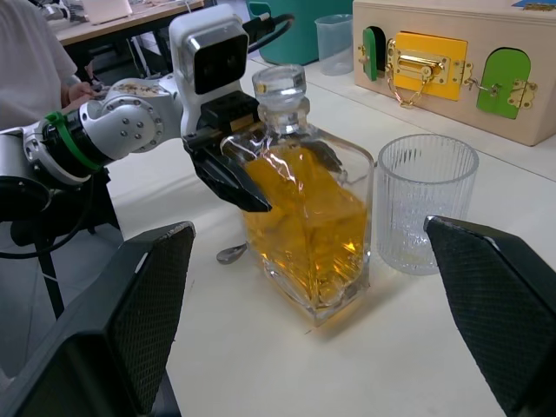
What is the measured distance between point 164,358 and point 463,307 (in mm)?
73

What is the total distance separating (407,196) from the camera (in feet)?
0.767

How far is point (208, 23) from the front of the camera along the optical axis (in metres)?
0.209

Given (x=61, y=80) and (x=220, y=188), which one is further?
(x=61, y=80)

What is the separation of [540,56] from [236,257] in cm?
35.7

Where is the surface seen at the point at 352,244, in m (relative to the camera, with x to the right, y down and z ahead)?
(0.045, 0.024, 0.205)

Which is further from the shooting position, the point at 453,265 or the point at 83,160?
the point at 83,160

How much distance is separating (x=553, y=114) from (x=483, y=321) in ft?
1.320

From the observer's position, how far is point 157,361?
73 mm

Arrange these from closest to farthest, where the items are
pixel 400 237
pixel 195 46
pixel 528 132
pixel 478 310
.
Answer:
pixel 478 310 → pixel 195 46 → pixel 400 237 → pixel 528 132

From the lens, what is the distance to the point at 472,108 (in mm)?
415

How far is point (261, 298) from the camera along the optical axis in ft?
0.917

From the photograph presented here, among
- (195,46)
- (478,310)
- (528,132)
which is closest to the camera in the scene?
(478,310)

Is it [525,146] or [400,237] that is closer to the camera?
[400,237]

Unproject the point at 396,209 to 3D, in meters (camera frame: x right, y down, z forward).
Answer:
(0.087, 0.004, 0.248)

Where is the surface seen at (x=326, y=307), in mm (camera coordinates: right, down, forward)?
(32, 67, 223)

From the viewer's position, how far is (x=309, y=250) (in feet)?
0.639

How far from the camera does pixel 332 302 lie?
22.2cm

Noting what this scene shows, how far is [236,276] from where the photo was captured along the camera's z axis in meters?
0.301

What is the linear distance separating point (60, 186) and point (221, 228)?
0.154m

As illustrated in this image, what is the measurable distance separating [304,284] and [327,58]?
0.525m

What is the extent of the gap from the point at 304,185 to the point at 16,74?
103.6 centimetres

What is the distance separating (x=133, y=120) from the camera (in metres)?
0.293
